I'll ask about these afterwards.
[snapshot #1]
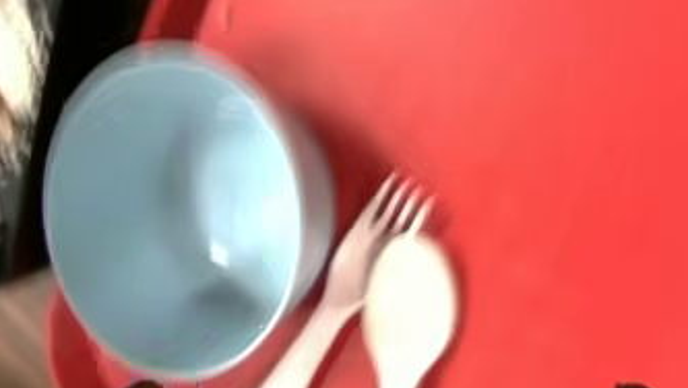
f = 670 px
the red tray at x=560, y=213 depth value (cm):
23.3
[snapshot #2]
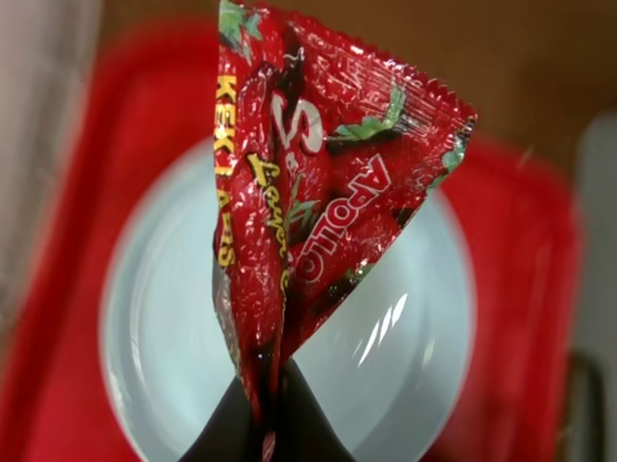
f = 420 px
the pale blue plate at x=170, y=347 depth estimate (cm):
18.3
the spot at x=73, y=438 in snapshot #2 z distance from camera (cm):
16.8
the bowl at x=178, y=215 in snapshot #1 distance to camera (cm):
30.0
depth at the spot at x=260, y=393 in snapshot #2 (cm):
7.3
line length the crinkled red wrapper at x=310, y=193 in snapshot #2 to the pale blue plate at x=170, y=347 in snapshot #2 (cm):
13.4
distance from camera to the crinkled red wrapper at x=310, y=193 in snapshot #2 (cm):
8.1
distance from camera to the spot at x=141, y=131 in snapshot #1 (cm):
28.2
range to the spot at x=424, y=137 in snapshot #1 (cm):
25.3
